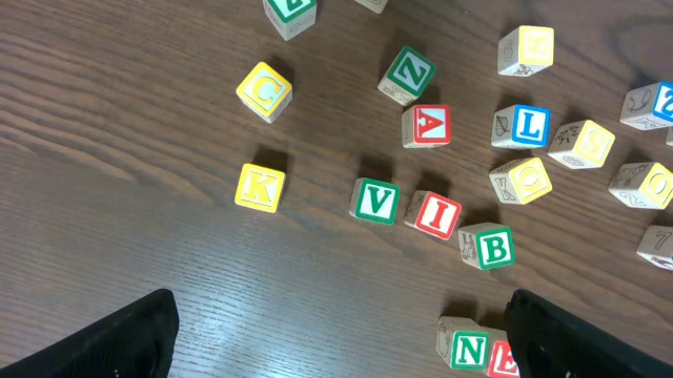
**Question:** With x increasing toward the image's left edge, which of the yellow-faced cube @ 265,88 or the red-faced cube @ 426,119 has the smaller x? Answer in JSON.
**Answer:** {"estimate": "the red-faced cube"}

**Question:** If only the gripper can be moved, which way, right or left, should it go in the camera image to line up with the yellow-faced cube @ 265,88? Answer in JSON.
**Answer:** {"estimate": "left"}

